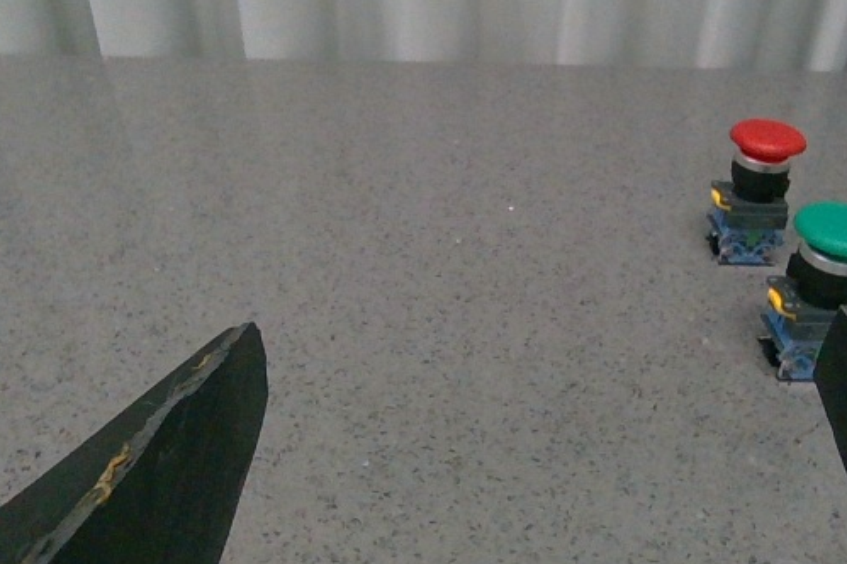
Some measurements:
Robot self-check: advance 500mm in gripper direction; still short of the red button at 766,140? Write 1 for yes and 0 for no. -> 0
left/right distance from the fingertips to the green button at 841,230
Reply in plain English. -> Looks like 143mm right.
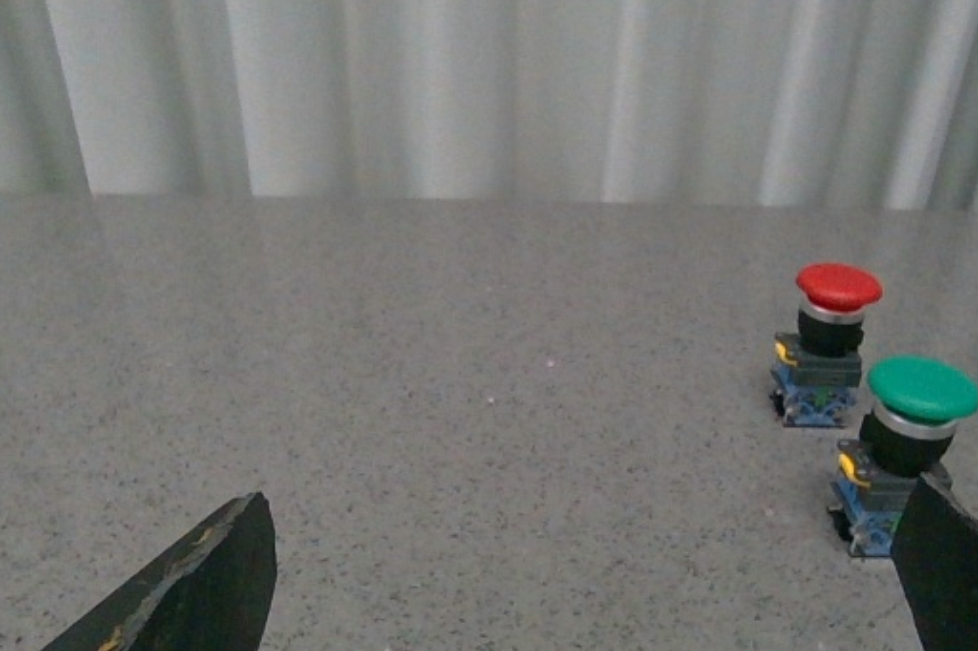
Robot self-check: advance 60mm in gripper direction; still short of the green button at 921,388? Write 1 for yes and 0 for no. -> 1
left/right distance from the fingertips to the green button at 921,388
Reply in plain English. -> Looks like 144mm right.
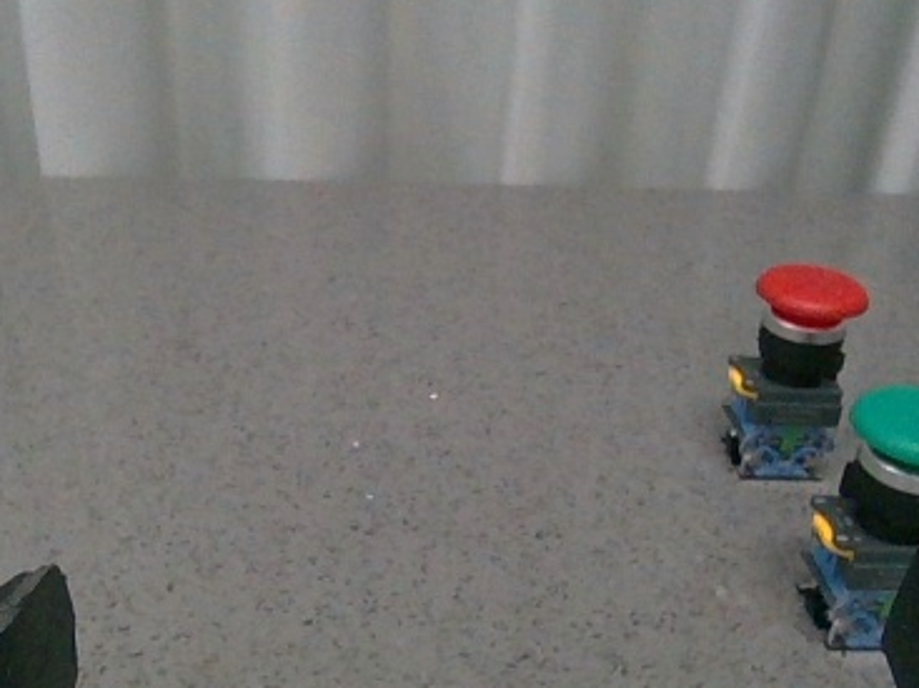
Robot self-check: advance 400mm in gripper direction; still short of the red button at 812,296? Write 1 for yes and 0 for no. -> 0
left/right distance from the fingertips to the red button at 812,296
Reply in plain English. -> Looks like 144mm right.
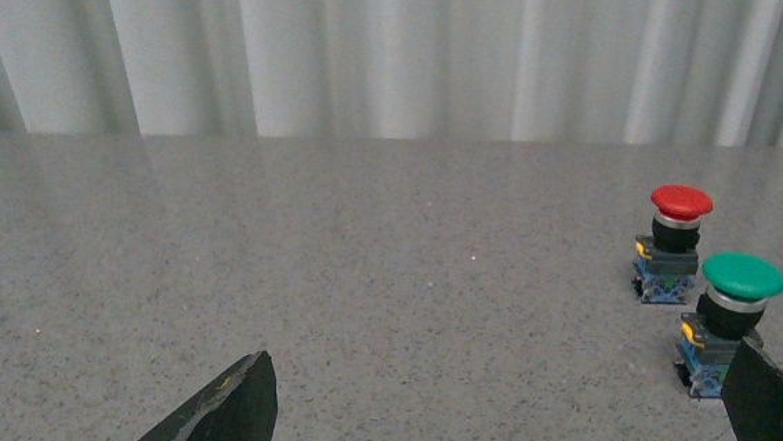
Robot self-check: advance 410mm in gripper direction; still short of the red button at 680,202? Write 1 for yes and 0 for no. -> 0
left/right distance from the fingertips to the green button at 740,275
Reply in plain English. -> Looks like 143mm right.
